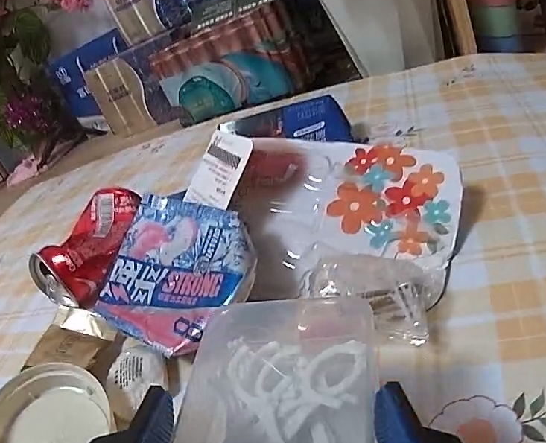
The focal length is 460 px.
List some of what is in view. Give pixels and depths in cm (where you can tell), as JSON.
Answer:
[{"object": "floral plastic tray", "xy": [394, 208], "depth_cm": 25.6}, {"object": "clear plastic box", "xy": [282, 401]}]

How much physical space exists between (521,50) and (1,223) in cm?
82.9

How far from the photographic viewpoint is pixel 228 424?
0.124 meters

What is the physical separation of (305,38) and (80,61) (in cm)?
57.2

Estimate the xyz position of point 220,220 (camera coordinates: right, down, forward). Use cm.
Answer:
(-2.9, -0.1, 25.4)

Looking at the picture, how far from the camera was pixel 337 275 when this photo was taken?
0.242m

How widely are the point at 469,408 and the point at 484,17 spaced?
1.715ft

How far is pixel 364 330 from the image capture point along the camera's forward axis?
0.133 m

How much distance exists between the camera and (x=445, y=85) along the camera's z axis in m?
0.456

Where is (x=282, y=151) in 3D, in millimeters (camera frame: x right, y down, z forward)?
(6, -45, 295)

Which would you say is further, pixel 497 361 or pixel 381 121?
pixel 381 121

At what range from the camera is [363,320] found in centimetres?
13.7

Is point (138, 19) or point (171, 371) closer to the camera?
point (171, 371)

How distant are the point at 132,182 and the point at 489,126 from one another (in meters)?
0.396

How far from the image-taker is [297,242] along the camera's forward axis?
0.267 m

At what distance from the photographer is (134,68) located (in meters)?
0.820

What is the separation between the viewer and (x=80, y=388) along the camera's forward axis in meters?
0.223
